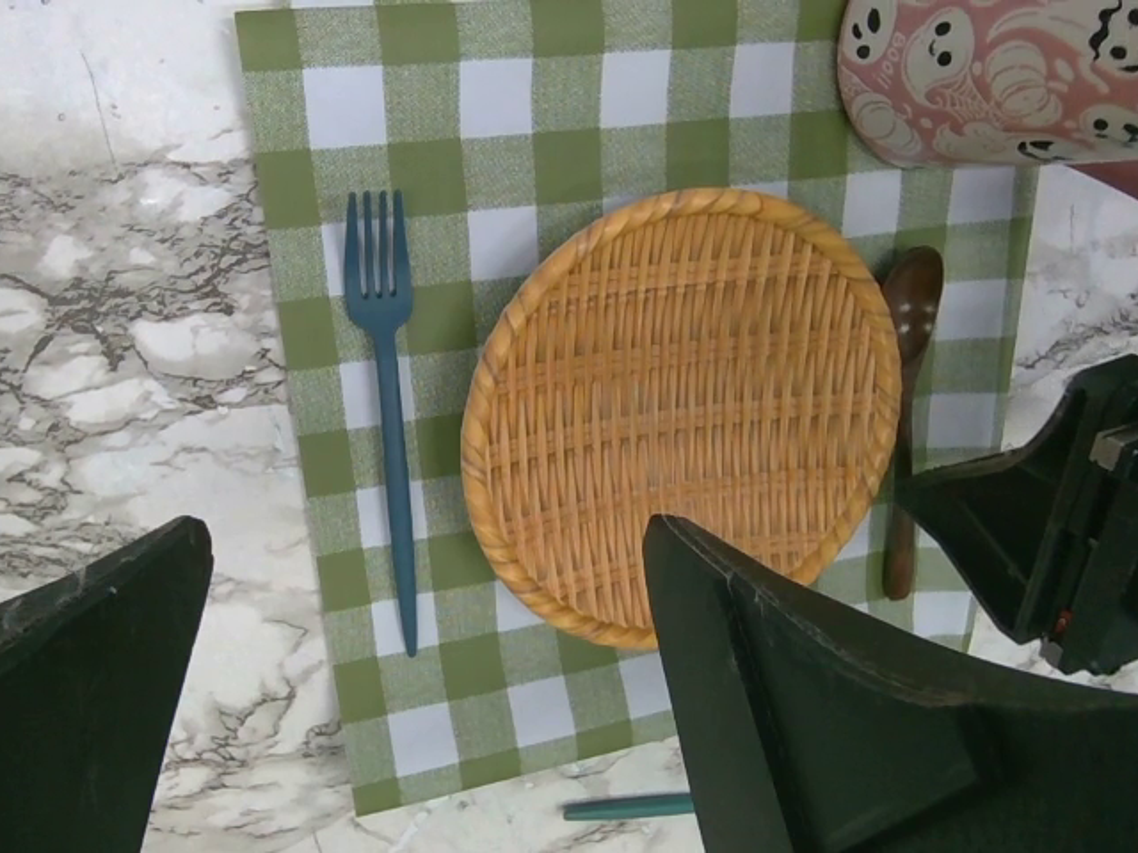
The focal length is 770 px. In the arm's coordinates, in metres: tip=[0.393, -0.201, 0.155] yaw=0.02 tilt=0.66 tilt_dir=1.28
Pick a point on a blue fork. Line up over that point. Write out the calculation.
Blue fork: pixel (379, 279)
Spot straight below the gripper: (357, 397)
Error right in the image ≈ 0.009 m
Error up in the image ≈ 0.042 m
Image right, in the arm's axes = (cos(yaw), sin(yaw)) = (cos(0.02), sin(0.02)) = (1.000, 0.020)
Image up, in the arm's axes = (-sin(yaw), cos(yaw)) = (-0.020, 1.000)
Move = error right × image right + error up × image up = 0.009 × (1.000, 0.020) + 0.042 × (-0.020, 1.000) = (0.008, 0.042) m
New position = tip + move = (0.393, -0.201) + (0.008, 0.042) = (0.401, -0.159) m
Distance to move = √(0.008² + 0.042²) = 0.043 m
Lined up before the move (within 0.02 m)? 0.043 ≥ 0.02, so no
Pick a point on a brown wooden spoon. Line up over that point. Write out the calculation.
Brown wooden spoon: pixel (913, 283)
Spot straight below the gripper: (357, 397)
Error right in the image ≈ 0.217 m
Error up in the image ≈ 0.039 m
Image right, in the arm's axes = (cos(yaw), sin(yaw)) = (cos(0.02), sin(0.02)) = (1.000, 0.020)
Image up, in the arm's axes = (-sin(yaw), cos(yaw)) = (-0.020, 1.000)
Move = error right × image right + error up × image up = 0.217 × (1.000, 0.020) + 0.039 × (-0.020, 1.000) = (0.216, 0.043) m
New position = tip + move = (0.393, -0.201) + (0.216, 0.043) = (0.609, -0.158) m
Distance to move = √(0.216² + 0.043²) = 0.220 m
Lined up before the move (within 0.02 m)? 0.220 ≥ 0.02, so no
